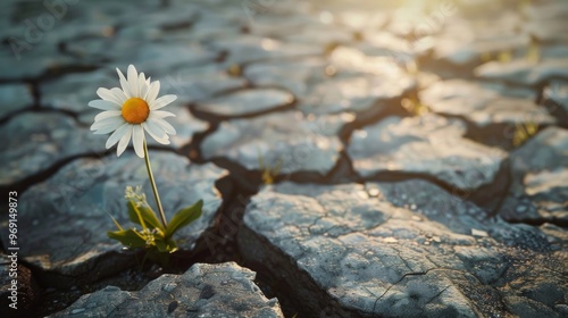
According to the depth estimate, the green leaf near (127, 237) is 31 centimetres from the camera.
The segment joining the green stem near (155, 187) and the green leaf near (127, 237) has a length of 4 centimetres.
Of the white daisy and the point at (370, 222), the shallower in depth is the white daisy.
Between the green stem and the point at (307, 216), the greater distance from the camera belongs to the point at (307, 216).
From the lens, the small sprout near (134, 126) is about 29 centimetres away.
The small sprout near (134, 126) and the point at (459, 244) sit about 20 centimetres from each other.
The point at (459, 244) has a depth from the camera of 32 centimetres.
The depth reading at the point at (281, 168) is 40 centimetres.
